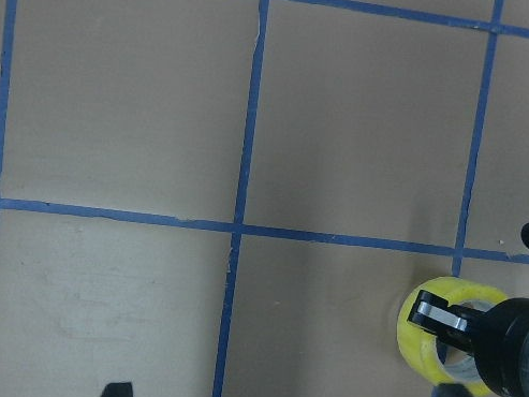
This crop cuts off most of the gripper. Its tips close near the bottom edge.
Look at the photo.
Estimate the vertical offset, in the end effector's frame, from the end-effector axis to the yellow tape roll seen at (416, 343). Go 10.3 centimeters down.
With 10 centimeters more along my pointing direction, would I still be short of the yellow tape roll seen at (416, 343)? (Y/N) Y
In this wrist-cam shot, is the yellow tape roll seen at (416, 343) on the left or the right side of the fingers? Right for the yellow tape roll seen at (416, 343).
